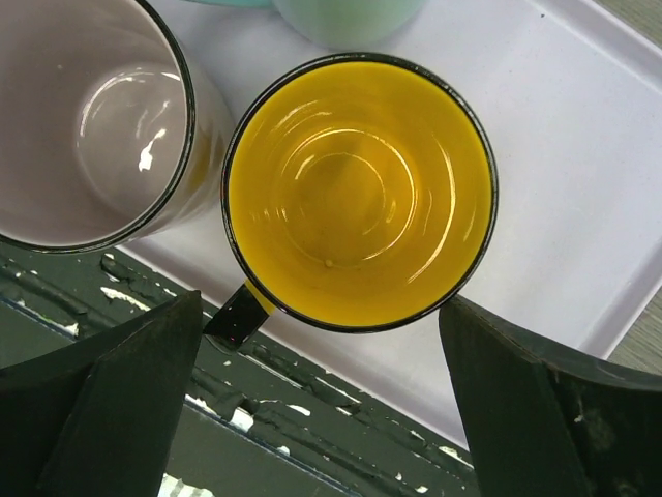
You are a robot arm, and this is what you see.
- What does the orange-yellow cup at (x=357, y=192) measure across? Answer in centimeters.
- Around 8.2 cm, I'd say.
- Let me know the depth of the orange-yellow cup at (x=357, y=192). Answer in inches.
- Roughly 6.6 in from the viewpoint.
